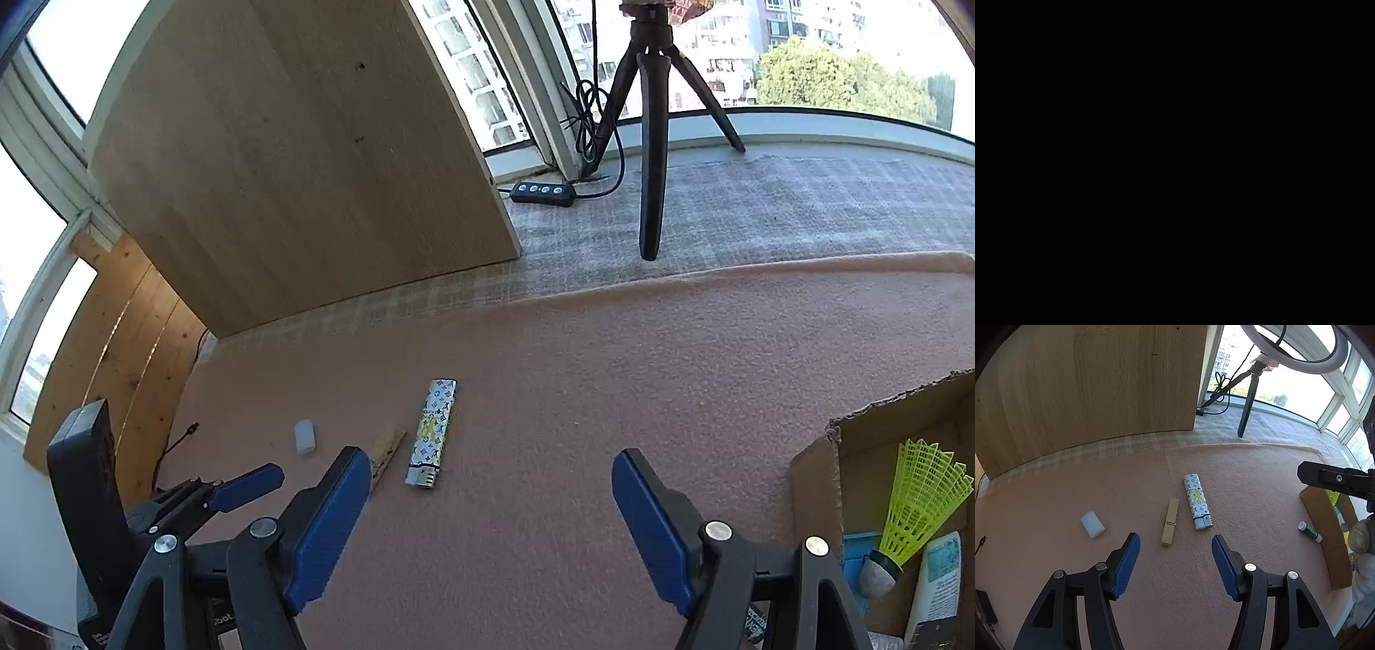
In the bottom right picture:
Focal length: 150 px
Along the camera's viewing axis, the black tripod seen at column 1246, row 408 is 281 millimetres out.
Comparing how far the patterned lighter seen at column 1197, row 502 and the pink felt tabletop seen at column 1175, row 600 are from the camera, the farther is the patterned lighter.
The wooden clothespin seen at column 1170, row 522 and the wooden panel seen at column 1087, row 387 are 242 millimetres apart.
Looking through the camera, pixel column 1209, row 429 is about 309 millimetres away.
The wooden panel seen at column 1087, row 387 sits 168 millimetres from the camera.
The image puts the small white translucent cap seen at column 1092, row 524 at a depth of 166 millimetres.
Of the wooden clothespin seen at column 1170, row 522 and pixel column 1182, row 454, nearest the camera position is the wooden clothespin seen at column 1170, row 522.
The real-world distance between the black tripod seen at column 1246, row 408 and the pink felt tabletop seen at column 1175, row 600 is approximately 380 millimetres.
